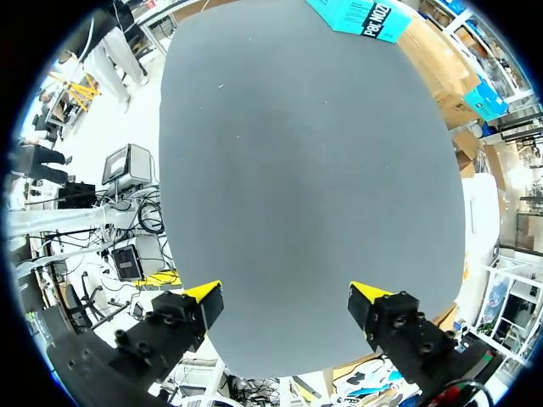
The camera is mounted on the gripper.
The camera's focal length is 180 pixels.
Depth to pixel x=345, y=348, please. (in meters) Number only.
0.294
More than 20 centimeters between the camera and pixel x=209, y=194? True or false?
True
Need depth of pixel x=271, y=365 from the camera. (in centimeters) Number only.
29.0
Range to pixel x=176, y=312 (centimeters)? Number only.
5.7
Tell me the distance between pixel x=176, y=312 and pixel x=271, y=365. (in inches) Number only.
14.6
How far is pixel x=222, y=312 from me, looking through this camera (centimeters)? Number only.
28.2
